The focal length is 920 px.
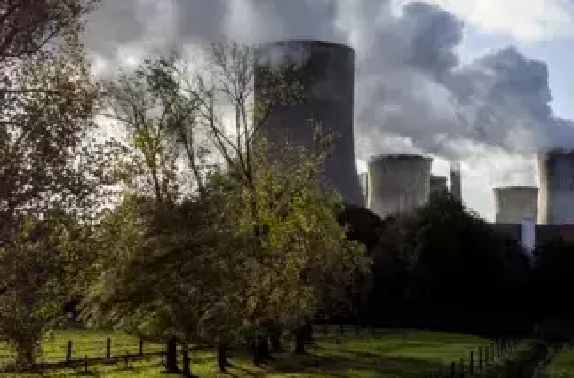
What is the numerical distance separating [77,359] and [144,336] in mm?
4889

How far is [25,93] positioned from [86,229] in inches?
139

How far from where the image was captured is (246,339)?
110 feet

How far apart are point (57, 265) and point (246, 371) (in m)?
14.2

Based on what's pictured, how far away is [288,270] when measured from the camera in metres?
33.5

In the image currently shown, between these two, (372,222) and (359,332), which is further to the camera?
(372,222)

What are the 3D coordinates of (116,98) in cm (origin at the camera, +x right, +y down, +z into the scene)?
(-635, -338, 3430)

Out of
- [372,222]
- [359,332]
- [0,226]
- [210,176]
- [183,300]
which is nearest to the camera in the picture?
[0,226]

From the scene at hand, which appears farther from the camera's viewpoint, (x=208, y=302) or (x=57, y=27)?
(x=208, y=302)

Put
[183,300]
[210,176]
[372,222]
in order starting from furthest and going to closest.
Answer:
[372,222]
[210,176]
[183,300]

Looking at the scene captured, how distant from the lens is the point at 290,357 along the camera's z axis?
38.6 metres

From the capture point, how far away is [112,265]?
2712cm

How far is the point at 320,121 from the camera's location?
58298mm

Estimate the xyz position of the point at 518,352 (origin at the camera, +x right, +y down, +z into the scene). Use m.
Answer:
(10.14, 7.15, 41.08)

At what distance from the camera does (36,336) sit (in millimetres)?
20438

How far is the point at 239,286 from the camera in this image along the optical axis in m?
29.4

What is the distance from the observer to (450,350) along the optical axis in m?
43.7

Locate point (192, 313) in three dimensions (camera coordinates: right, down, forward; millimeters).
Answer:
(-2859, 3761, 28414)

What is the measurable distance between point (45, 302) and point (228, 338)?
977 centimetres

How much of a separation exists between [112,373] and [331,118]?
107 feet

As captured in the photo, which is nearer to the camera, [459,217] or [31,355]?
[31,355]

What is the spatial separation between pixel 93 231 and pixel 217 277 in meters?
7.02

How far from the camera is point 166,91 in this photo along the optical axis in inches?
1380
